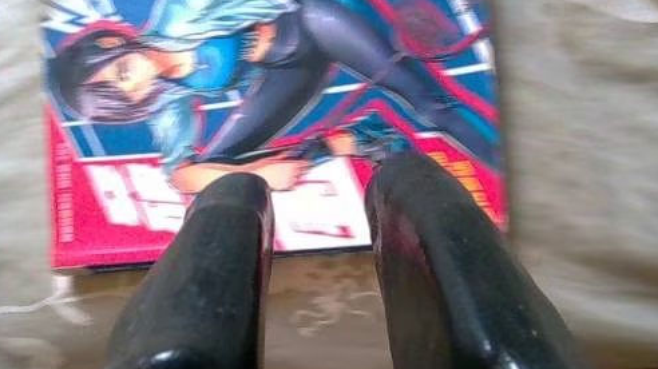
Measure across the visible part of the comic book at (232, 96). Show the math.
Actual span ≈ 18.8 cm
Edges: (46, 111), (494, 77)
Span in the image = √((494 − 46)² + (111 − 77)²) = 449 px
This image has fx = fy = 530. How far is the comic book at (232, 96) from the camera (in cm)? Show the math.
Distance = focal length × actual span ÷ span in the image = 530 × 18.8 ÷ 449 = 22.2 cm
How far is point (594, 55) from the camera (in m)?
0.200
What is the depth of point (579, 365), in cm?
7.0
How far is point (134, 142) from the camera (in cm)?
22.4
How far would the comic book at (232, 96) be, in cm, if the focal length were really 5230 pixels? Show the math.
Distance = focal length × actual span ÷ span in the image = 5230 × 18.8 ÷ 449 = 219.0 cm
